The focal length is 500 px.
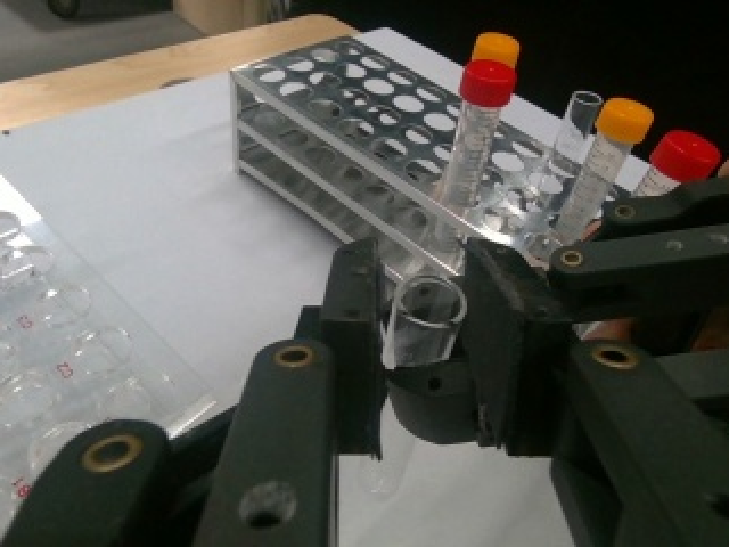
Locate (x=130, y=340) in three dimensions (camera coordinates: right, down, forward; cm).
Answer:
(-7.6, 2.2, 16.1)

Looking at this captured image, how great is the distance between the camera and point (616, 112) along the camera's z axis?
20.8 centimetres

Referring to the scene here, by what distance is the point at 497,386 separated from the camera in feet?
0.272

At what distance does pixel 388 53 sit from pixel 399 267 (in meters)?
0.330

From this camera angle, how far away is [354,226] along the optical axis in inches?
11.32

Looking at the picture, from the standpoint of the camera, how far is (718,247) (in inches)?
4.54

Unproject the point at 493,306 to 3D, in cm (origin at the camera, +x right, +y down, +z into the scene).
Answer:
(2.2, 0.6, 8.6)

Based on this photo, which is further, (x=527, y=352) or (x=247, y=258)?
(x=247, y=258)

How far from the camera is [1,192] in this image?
0.195m

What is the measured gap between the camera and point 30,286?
16.9cm

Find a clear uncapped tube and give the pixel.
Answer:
[420, 327]

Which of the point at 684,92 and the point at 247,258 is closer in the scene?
the point at 247,258

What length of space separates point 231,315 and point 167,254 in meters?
0.058

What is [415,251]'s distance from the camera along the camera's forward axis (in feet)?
0.837

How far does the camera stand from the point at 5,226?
0.184m

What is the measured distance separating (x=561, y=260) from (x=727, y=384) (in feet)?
0.152

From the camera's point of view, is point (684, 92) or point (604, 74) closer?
point (684, 92)

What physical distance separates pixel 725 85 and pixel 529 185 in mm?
786
